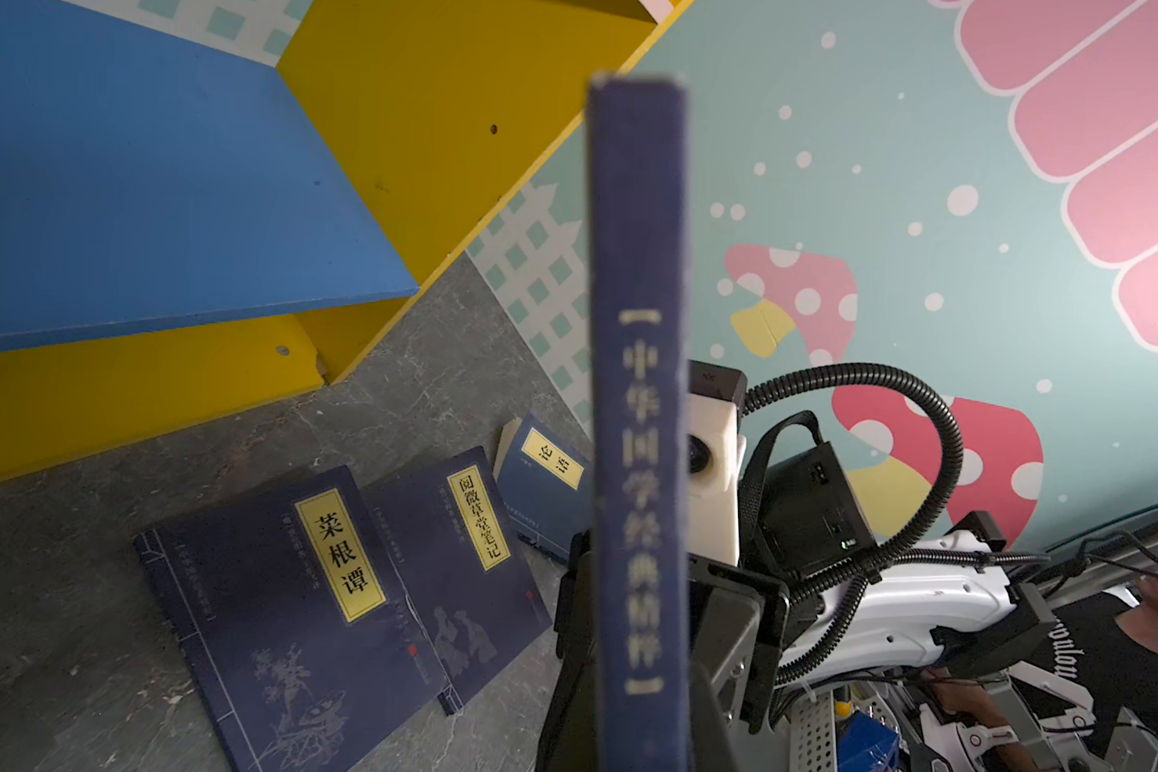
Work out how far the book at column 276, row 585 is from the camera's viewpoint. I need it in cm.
35.6 centimetres
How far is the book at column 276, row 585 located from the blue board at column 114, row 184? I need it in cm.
24.0 centimetres
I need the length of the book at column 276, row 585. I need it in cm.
18.2 centimetres
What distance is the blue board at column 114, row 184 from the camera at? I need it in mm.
274 millimetres
